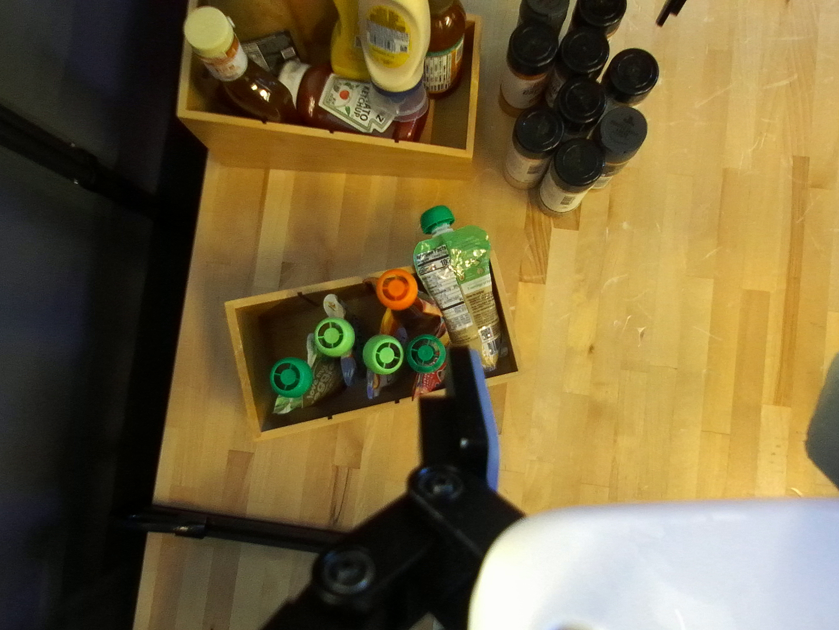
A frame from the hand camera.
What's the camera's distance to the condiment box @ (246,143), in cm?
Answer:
I'd estimate 60.1 cm.
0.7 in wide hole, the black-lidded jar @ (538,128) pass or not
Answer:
No.
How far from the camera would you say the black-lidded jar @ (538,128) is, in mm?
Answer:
Roughly 547 mm.
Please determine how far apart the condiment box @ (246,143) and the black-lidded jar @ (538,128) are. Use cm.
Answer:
Estimated: 27.9 cm.
